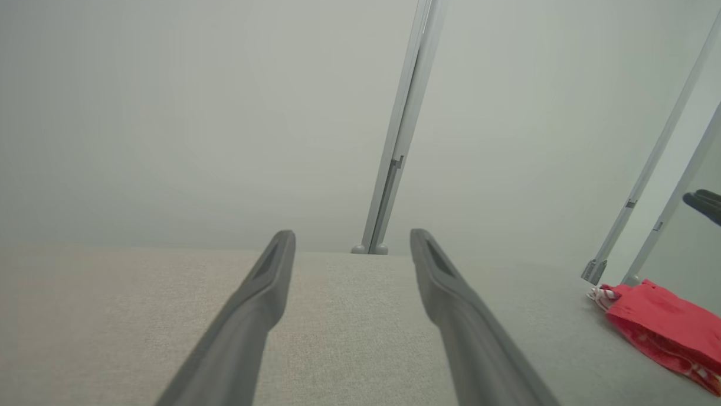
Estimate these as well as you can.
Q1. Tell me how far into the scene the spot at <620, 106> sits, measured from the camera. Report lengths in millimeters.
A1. 867 millimeters

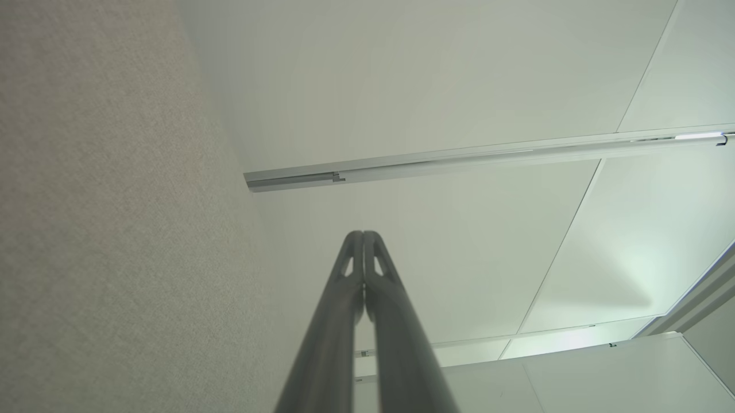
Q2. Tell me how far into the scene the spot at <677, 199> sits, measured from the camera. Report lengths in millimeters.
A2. 868 millimeters

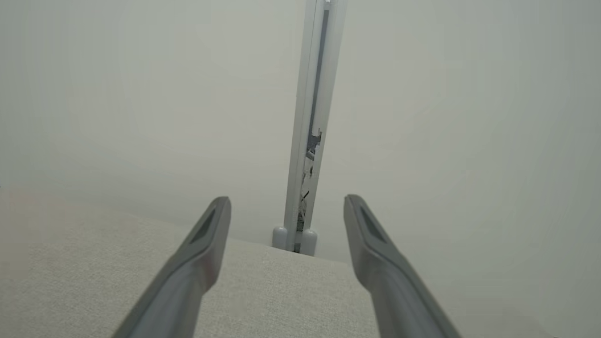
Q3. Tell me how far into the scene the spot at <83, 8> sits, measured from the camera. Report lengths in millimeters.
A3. 611 millimeters

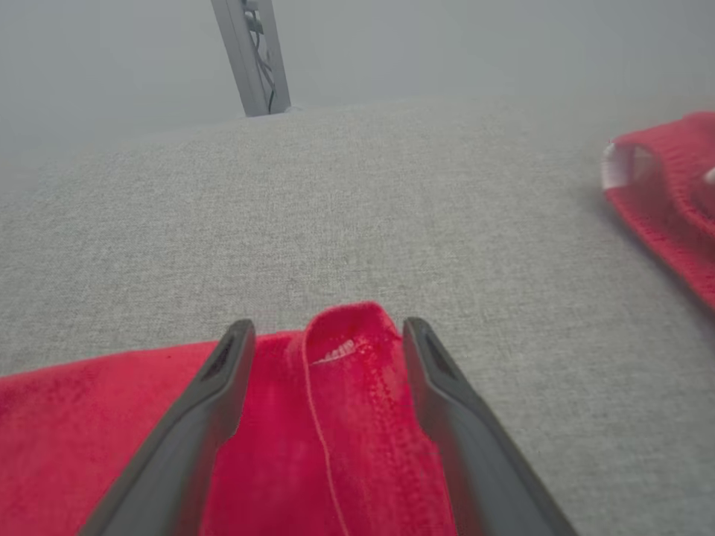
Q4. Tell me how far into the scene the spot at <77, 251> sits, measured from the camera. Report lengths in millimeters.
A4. 167 millimeters

